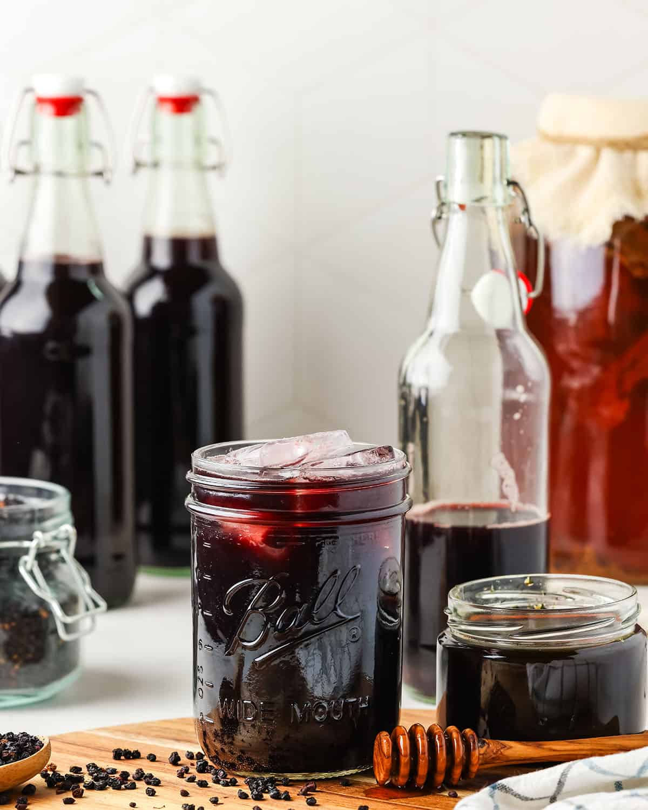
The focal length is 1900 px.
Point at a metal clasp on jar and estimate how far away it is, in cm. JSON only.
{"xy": [76, 581], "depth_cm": 87.6}
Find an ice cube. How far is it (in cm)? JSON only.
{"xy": [305, 449], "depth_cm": 75.1}
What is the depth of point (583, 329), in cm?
102.4
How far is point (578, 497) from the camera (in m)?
1.06
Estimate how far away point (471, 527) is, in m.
0.84
